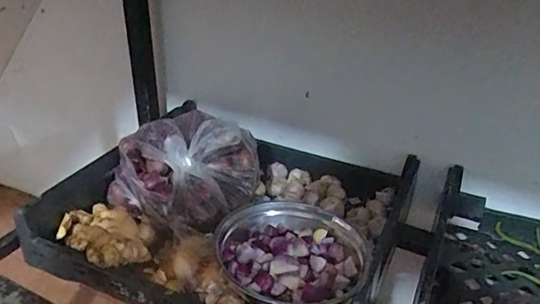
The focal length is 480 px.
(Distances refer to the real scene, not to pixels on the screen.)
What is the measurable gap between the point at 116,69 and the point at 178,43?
0.161m

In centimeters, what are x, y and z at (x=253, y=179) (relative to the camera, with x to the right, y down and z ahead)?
(-3.1, 5.0, 88.4)

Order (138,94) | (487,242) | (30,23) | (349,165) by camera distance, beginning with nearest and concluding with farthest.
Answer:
(487,242) < (349,165) < (138,94) < (30,23)

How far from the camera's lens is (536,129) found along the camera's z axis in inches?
30.90

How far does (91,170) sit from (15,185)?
89.9 cm

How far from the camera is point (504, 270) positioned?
857mm

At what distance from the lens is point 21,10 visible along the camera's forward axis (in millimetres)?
1133

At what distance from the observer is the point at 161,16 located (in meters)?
1.107

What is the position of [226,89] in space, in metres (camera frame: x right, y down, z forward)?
(-0.103, -0.148, 1.137)

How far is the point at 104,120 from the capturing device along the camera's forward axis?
50.84 inches

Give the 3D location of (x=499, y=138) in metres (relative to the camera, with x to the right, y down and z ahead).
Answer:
(0.398, -0.023, 0.831)

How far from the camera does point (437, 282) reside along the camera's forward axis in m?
0.779

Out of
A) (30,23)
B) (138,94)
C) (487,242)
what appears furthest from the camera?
(30,23)

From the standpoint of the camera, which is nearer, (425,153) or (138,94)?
(425,153)

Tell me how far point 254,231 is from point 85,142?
806mm

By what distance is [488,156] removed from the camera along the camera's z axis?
0.877 m

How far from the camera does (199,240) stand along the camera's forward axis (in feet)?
2.550

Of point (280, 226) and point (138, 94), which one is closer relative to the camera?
point (280, 226)

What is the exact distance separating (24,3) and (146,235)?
66.3 centimetres

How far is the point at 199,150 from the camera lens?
84.1 cm

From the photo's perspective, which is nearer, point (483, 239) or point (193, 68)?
point (483, 239)

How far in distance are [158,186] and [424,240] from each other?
20.05 inches

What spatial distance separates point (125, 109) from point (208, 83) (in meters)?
0.224
